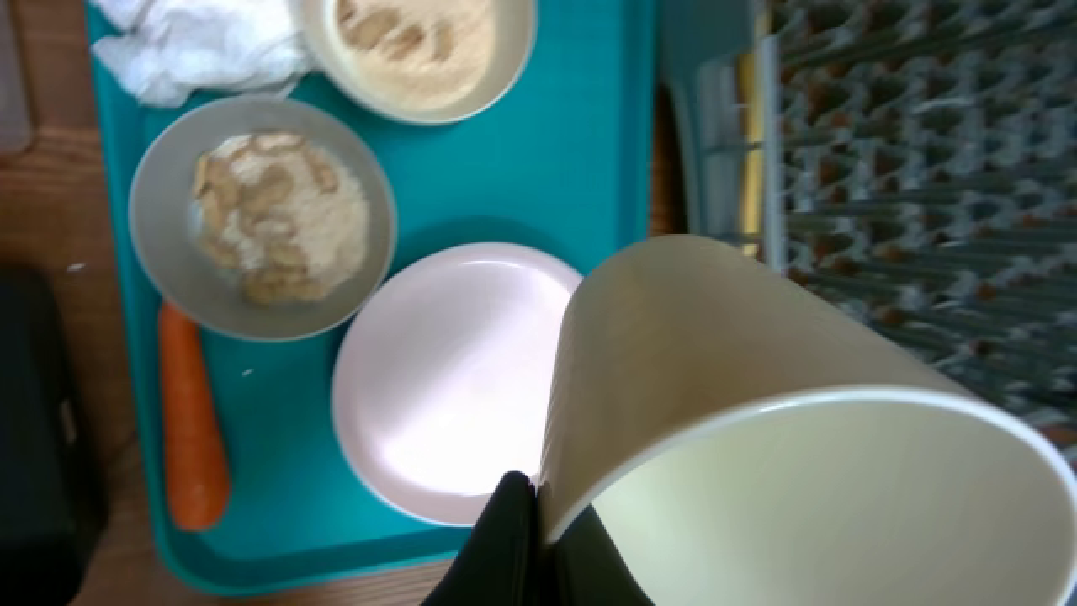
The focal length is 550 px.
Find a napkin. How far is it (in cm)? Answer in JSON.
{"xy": [222, 44], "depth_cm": 25.8}
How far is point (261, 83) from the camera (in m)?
0.272
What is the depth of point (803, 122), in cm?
39.3
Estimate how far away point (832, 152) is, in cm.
40.4
